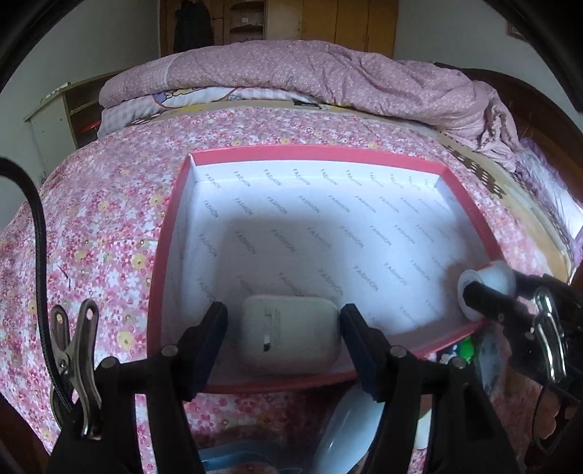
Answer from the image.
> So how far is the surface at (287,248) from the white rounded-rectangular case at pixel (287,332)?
I'd say 69mm.
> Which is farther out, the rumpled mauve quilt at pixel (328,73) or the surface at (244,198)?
That's the rumpled mauve quilt at pixel (328,73).
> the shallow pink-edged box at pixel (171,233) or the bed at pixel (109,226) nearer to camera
That's the shallow pink-edged box.
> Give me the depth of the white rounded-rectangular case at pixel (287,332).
Depth: 99mm.
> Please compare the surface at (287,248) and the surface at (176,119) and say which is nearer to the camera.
The surface at (287,248) is nearer.
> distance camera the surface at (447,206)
About 205mm from the camera.
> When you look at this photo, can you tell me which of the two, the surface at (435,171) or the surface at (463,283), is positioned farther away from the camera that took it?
I think the surface at (435,171).
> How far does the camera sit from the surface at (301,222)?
Around 169mm.
